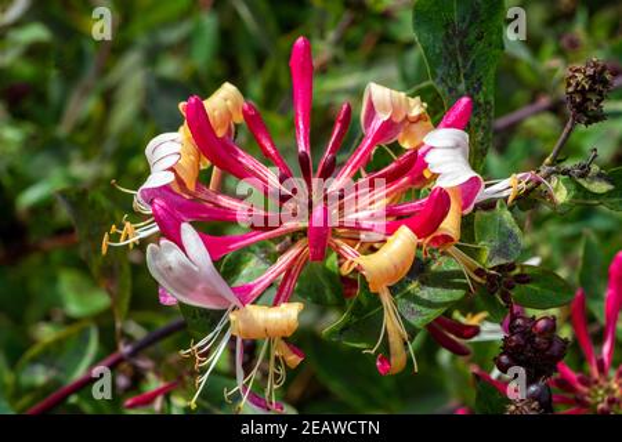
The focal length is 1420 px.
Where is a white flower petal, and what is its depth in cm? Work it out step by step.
Location: (183, 276)
Edges: (147, 247), (224, 308)
Size in the image = √((224 − 147)² + (308 − 247)²) = 98 px
Physical size ≈ 2.1 cm
Distance from the camera = focal length × physical size ÷ size in the image = 1420 × 2.1 ÷ 98 = 30.4 cm
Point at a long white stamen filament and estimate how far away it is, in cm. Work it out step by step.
Location: (212, 368)
Edges: (191, 406), (230, 330)
Size in the image = √((230 − 191)² + (406 − 330)²) = 85 px
Physical size ≈ 1.9 cm
Distance from the camera = focal length × physical size ÷ size in the image = 1420 × 1.9 ÷ 85 = 31.7 cm
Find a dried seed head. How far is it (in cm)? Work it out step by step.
Location: (588, 91)
Edges: (583, 123), (593, 58)
Size in the image = √((593 − 583)² + (123 − 58)²) = 66 px
Physical size ≈ 1.4 cm
Distance from the camera = focal length × physical size ÷ size in the image = 1420 × 1.4 ÷ 66 = 30.1 cm
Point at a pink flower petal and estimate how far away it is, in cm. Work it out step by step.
Location: (303, 95)
Edges: (300, 37), (306, 178)
Size in the image = √((306 − 300)² + (178 − 37)²) = 141 px
Physical size ≈ 3.3 cm
Distance from the camera = focal length × physical size ÷ size in the image = 1420 × 3.3 ÷ 141 = 33.2 cm
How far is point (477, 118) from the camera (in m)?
0.344
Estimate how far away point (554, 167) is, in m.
0.313
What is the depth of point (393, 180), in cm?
32.5
